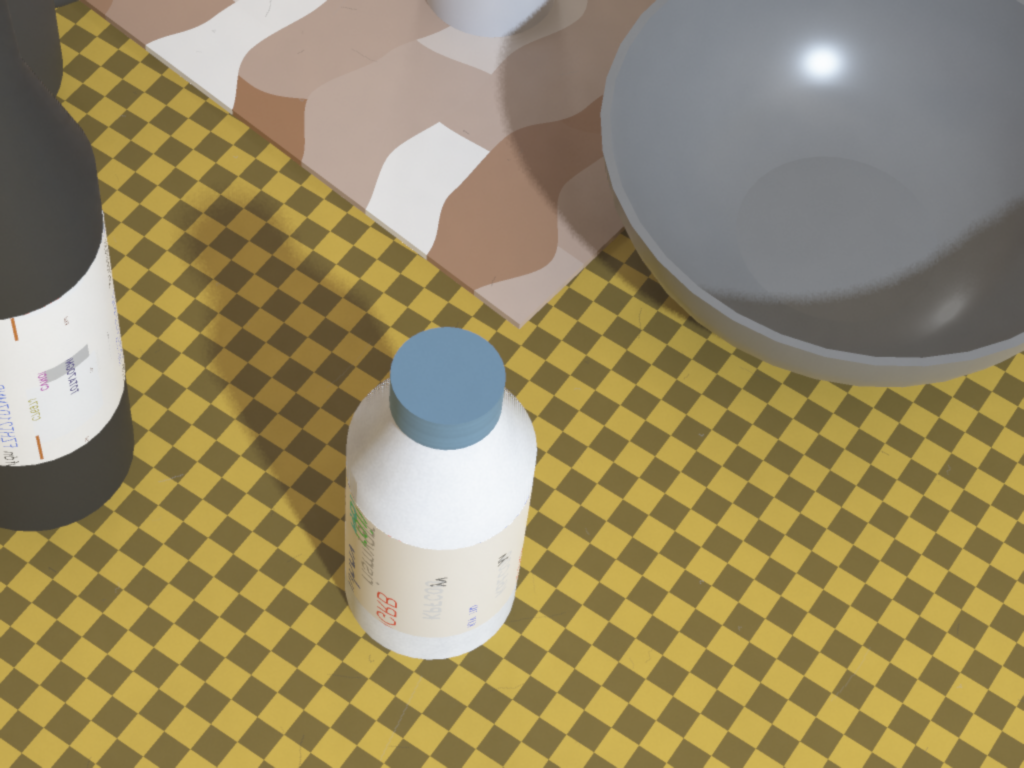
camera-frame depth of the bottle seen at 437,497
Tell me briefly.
Maybe 59.4 cm.
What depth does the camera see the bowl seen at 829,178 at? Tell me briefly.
Its depth is about 76.6 cm.
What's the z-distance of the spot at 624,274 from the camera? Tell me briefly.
It's about 74.7 cm away.
